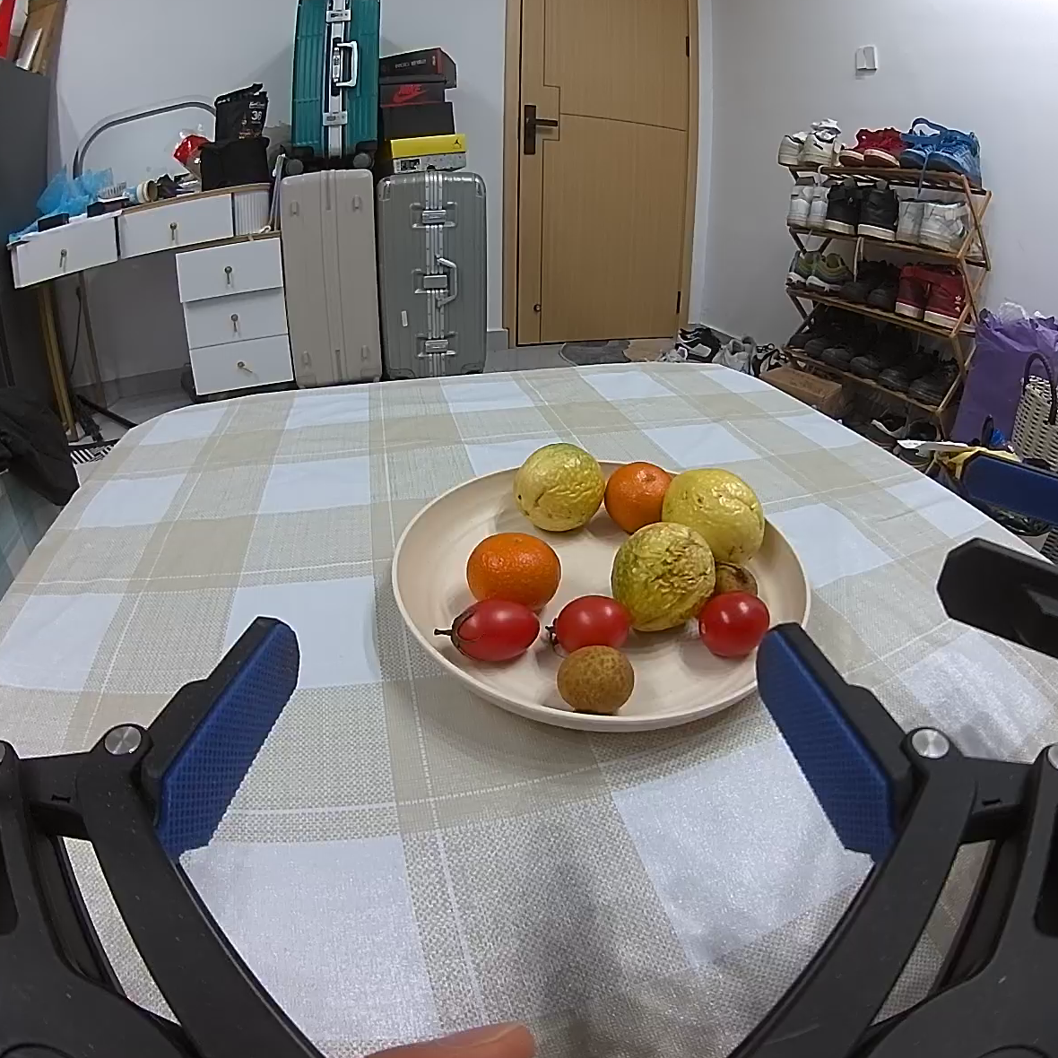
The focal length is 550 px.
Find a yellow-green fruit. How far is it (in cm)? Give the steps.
Location: (663, 574)
Opposite edges: (620, 602), (707, 546)
Span in pixels = √((707 - 620)² + (602 - 546)²) = 103 px
Real span ≈ 5.0 cm
Distance from the camera = focal length · real span / span in pixels = 550 · 5.0 / 103 = 26.7 cm
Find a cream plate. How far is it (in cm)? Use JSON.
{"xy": [682, 683], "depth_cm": 23.5}
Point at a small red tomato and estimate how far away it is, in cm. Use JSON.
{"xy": [732, 619], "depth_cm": 23.4}
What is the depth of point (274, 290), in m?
1.91
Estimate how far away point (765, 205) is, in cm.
249.8
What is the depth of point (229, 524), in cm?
33.5
